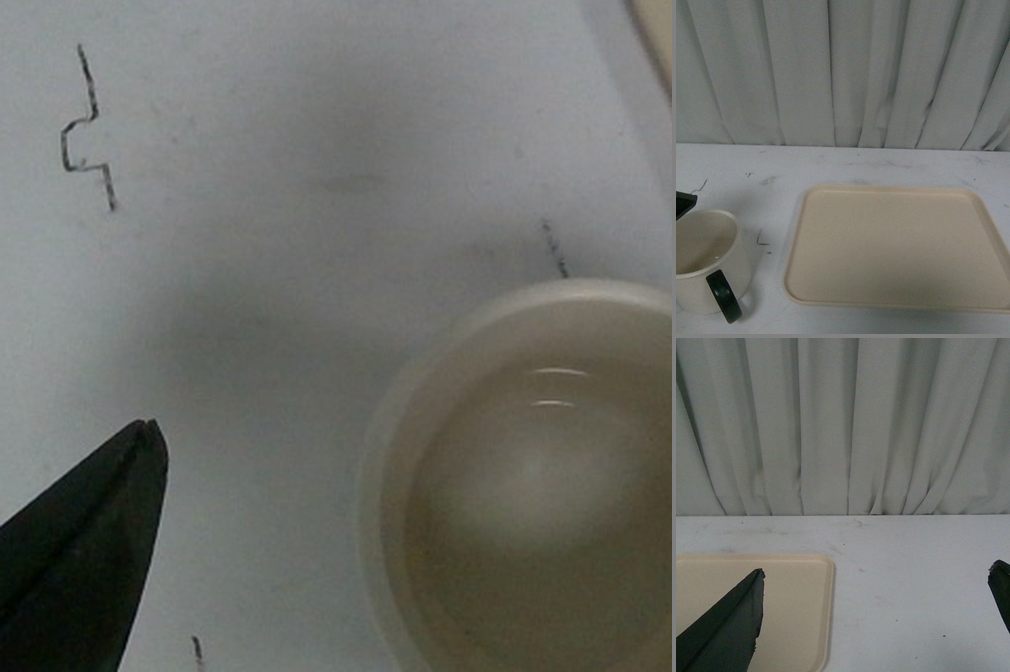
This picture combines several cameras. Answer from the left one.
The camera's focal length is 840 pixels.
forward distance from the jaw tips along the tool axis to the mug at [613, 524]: 9 cm
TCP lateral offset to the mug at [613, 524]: 5 cm right
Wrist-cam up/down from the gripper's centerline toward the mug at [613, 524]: Down
